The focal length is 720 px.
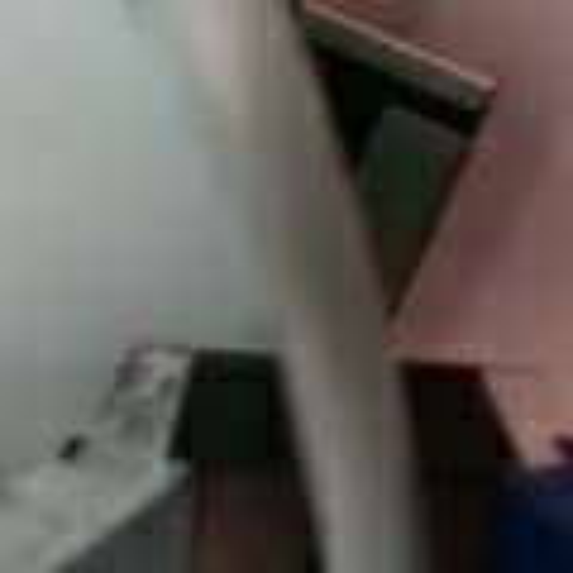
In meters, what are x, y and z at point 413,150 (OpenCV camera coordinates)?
(0.013, -0.021, 0.094)

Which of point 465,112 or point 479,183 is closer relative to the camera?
point 465,112

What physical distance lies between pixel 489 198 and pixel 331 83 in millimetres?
55

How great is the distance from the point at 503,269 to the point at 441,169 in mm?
54

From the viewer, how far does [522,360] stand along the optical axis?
0.144 metres

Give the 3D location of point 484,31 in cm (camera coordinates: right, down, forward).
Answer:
(3.1, -5.0, 13.1)

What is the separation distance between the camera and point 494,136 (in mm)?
137

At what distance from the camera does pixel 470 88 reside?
0.091 metres

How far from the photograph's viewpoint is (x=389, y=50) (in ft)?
0.304

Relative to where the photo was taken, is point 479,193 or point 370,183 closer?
point 370,183

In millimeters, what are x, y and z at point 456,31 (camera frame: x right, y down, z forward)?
(26, -50, 132)

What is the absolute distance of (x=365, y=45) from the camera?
9.3 centimetres

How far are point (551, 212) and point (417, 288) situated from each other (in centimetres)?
2.9

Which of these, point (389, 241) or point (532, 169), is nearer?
point (389, 241)

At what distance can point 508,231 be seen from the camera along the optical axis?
0.140 meters

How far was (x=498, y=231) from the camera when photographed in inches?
5.53

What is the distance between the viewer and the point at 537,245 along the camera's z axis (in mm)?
140

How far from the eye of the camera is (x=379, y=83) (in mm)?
93

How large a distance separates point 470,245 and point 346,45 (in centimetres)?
5.9

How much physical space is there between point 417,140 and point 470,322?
0.059 meters
